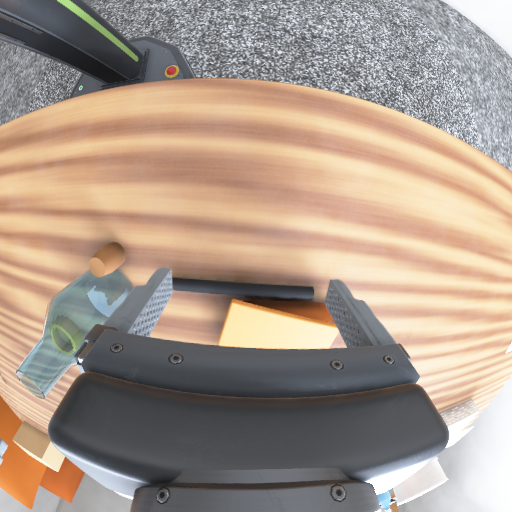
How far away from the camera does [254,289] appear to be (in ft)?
0.890

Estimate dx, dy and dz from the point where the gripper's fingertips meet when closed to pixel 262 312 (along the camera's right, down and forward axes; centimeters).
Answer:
(1.0, 3.6, 7.5)

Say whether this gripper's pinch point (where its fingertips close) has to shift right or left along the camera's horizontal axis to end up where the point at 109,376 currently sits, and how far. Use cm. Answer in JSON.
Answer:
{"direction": "left", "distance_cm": 4.0}

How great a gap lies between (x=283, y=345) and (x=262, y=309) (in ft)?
0.182

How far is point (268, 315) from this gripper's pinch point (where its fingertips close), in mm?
88

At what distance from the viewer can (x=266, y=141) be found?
228mm

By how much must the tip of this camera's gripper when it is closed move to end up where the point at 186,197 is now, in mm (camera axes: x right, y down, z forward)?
(-72, -86, 84)

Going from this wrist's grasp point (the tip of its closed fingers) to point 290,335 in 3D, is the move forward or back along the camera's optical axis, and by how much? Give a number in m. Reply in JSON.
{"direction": "forward", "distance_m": 0.087}

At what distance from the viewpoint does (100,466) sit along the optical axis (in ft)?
0.097

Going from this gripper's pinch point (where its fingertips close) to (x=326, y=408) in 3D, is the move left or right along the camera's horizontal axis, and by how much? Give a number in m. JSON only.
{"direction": "right", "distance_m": 0.022}

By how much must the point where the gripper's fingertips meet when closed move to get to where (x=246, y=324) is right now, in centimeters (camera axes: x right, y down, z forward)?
(-0.6, 5.1, 8.0)

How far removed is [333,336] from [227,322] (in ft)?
0.401

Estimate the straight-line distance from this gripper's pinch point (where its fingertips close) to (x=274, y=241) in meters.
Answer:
0.114

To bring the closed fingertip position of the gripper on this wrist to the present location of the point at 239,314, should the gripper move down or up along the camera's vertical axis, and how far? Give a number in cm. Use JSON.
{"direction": "down", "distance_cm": 3.9}

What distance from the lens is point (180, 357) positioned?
6.5 centimetres

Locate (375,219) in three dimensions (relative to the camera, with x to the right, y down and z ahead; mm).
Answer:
(145, -44, 260)

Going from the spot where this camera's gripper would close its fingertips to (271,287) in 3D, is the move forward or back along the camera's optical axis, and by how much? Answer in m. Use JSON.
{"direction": "forward", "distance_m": 0.111}

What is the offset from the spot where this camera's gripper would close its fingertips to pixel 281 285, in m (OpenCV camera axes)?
(0.034, 0.013, 0.115)

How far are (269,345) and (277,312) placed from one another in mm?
45

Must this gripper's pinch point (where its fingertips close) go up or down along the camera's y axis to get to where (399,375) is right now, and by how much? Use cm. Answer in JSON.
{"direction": "down", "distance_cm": 1.8}
